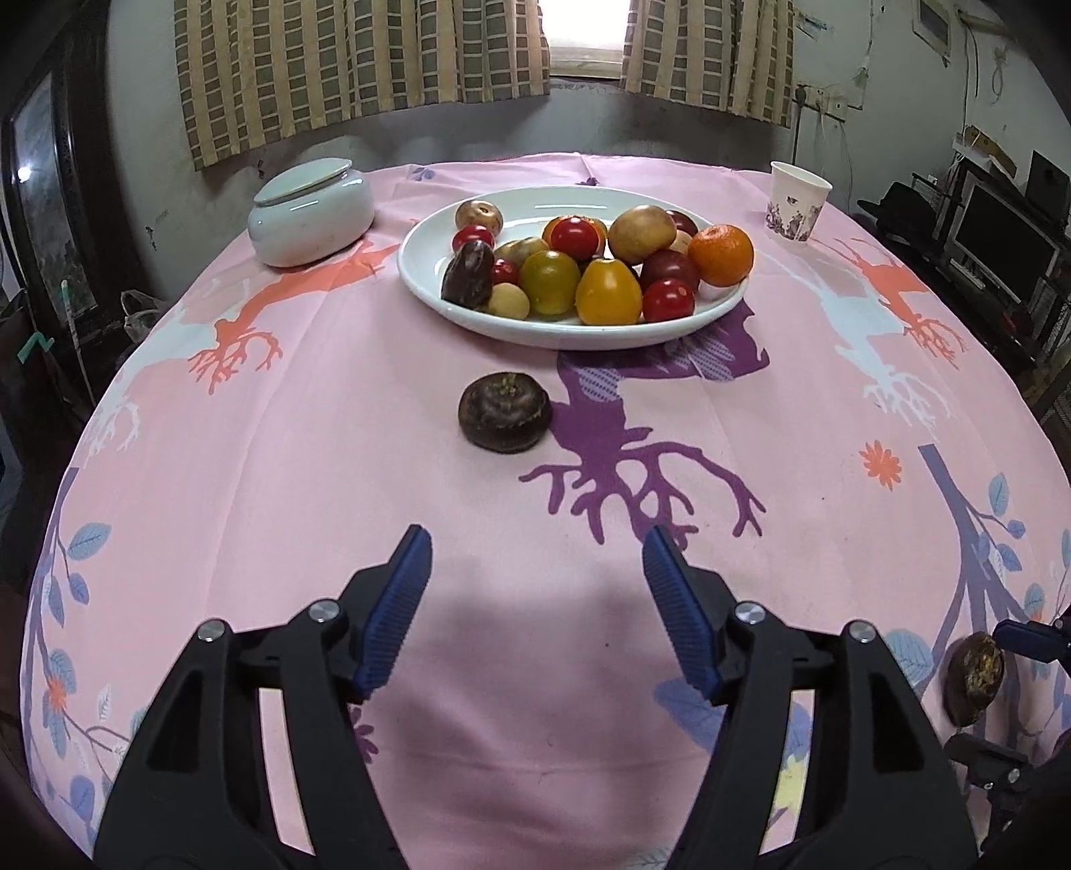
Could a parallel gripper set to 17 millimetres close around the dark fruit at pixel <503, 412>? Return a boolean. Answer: false
